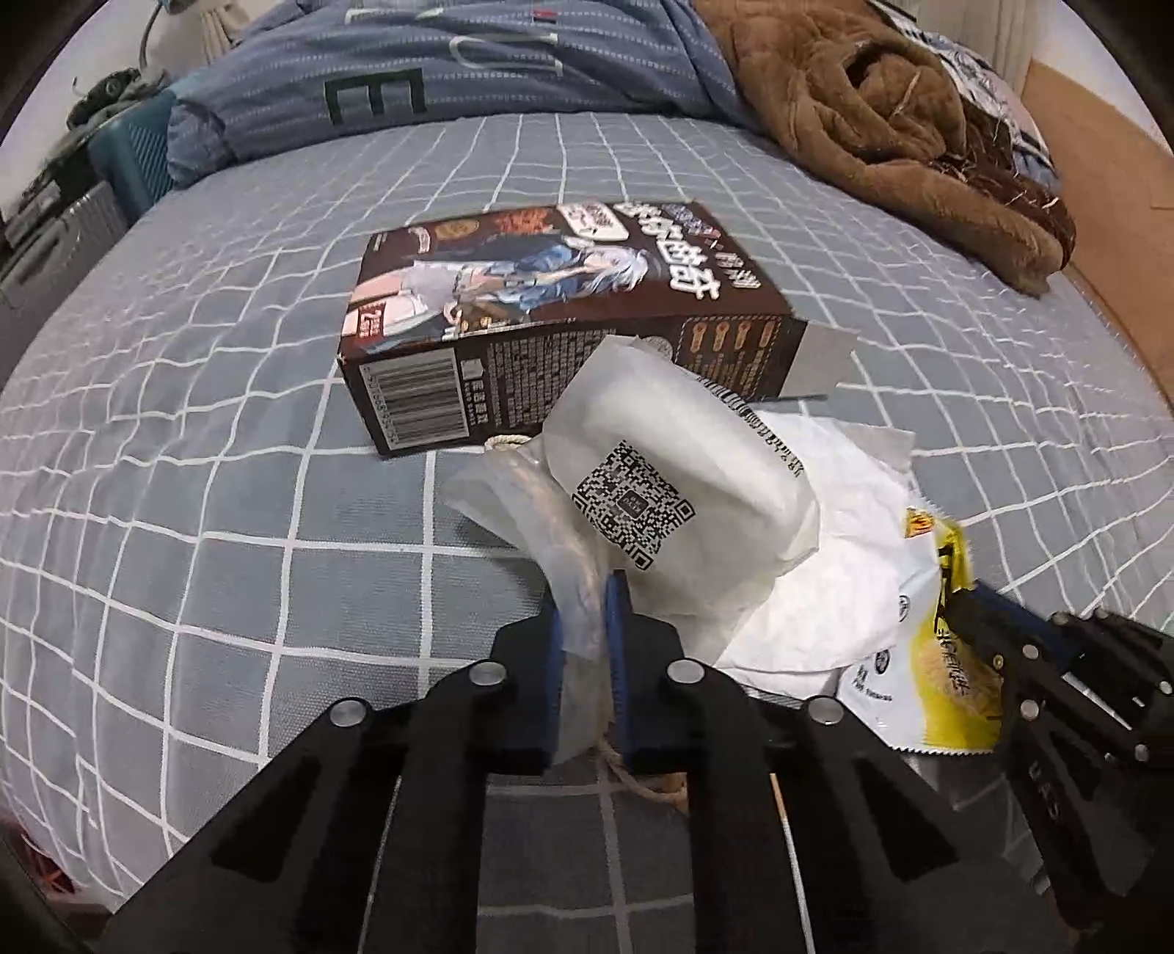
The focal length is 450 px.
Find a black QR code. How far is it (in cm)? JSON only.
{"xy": [625, 498], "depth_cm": 10.8}
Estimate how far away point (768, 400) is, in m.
0.169
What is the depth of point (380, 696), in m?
0.106
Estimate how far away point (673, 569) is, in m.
0.108
